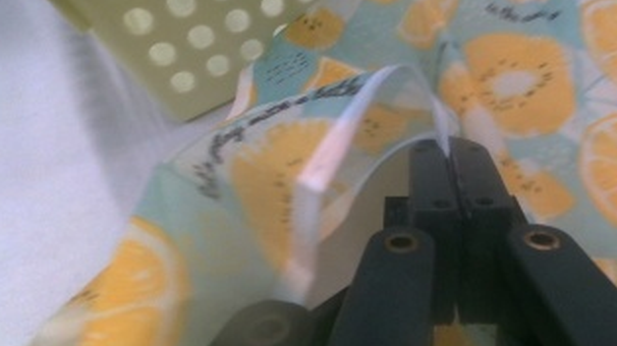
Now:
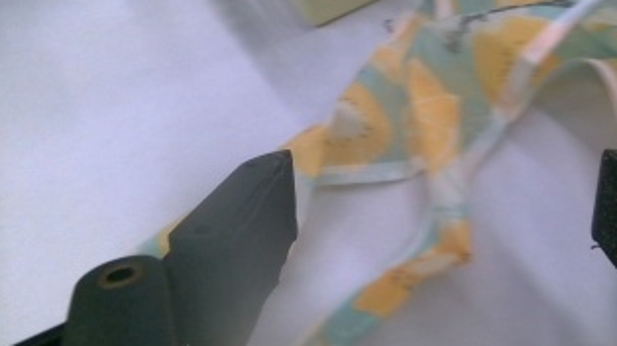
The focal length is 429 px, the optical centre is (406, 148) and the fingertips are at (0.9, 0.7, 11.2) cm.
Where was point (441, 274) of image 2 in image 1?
out of view
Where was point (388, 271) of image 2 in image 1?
out of view
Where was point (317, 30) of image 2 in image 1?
[184, 126]
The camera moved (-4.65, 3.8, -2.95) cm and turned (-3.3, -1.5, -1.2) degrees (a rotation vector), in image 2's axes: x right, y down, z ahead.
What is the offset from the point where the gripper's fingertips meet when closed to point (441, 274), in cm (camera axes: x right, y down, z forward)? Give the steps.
Same point in image 1: out of view, so can't triangulate
Depth by eye ~ 14.2 cm
Right of the camera = (x - centre x) * depth / focal length = (441 - 406) * 14.2 / 429 = 1.2 cm
Down from the camera = (y - centre y) * depth / focal length = (274 - 148) * 14.2 / 429 = 4.2 cm
From the fingertips = (right, down, depth) - fingertips = (1.2, 4.2, 14.2) - (0.9, 0.7, 11.2) = (0.3, 3.5, 3.0) cm
Would the fingertips close on that exact spot? no
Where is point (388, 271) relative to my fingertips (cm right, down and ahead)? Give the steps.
Same point in image 1: out of view, so can't triangulate
Depth by eye ~ 14.3 cm
Right of the camera = (x - centre x) * depth / focal length = (388 - 406) * 14.3 / 429 = -0.6 cm
Down from the camera = (y - centre y) * depth / focal length = (271 - 148) * 14.3 / 429 = 4.1 cm
From the fingertips = (right, down, depth) - fingertips = (-0.6, 4.1, 14.3) - (0.9, 0.7, 11.2) = (-1.5, 3.4, 3.1) cm
Would the fingertips close on that exact spot? no
